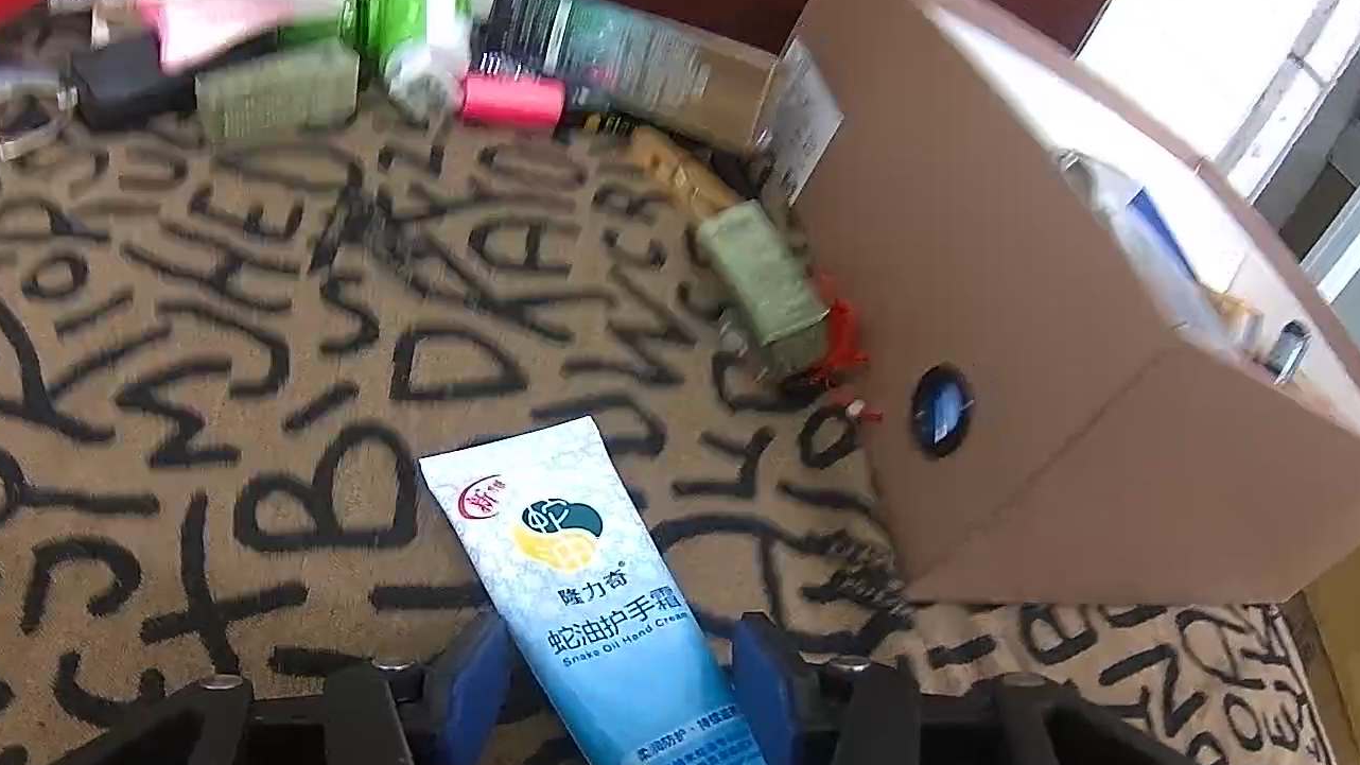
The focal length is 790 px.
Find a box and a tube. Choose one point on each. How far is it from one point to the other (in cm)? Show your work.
Box: at (1060, 446), depth ~ 15.9 cm
Tube: at (541, 514), depth ~ 15.7 cm
Offset across the image ~ 11.5 cm
Depth offset = 15.9 - 15.7 = 0.2 cm
Straight-line distance = sqrt(offset across the image**2 + depth offset**2) = sqrt(11.5**2 + 0.2**2) = 11.5 cm
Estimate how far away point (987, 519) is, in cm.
18.1
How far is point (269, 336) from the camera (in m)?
0.195
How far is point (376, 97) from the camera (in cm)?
28.0
